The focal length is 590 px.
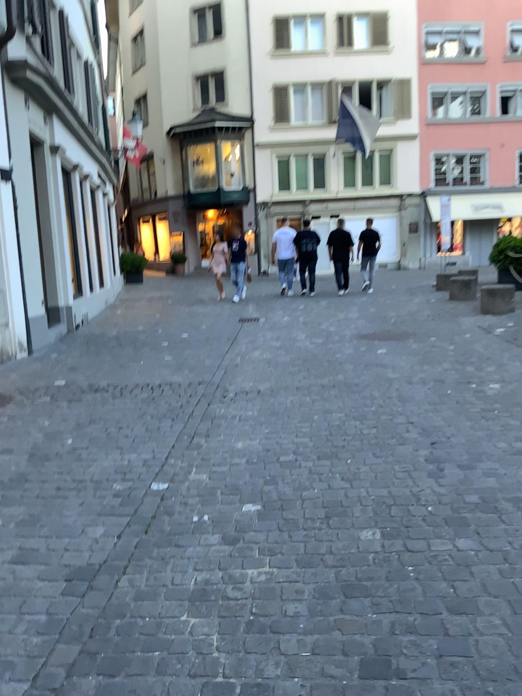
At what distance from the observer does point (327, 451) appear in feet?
11.3

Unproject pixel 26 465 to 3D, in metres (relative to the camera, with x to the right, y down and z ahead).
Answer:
(-1.38, 0.69, 3.47)

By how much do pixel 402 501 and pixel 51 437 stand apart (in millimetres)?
2389

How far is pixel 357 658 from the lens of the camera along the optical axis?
1.73m

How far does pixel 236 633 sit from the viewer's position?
1.87 meters

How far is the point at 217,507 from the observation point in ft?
9.26

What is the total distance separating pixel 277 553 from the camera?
7.69ft

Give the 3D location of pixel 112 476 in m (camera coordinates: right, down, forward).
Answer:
(-0.82, 0.71, 3.26)

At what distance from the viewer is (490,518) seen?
98.9 inches

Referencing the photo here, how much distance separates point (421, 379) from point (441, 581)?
292 cm

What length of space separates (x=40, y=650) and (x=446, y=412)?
9.71 ft

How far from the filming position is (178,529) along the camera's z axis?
2.63 m

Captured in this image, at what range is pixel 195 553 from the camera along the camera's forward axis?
7.87 ft

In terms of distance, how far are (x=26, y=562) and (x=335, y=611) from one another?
1294 mm

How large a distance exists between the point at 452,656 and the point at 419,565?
0.49 m

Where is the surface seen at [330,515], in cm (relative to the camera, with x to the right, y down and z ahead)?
(31, 75, 264)

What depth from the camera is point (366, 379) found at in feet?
16.3

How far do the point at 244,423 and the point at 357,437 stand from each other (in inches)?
32.9
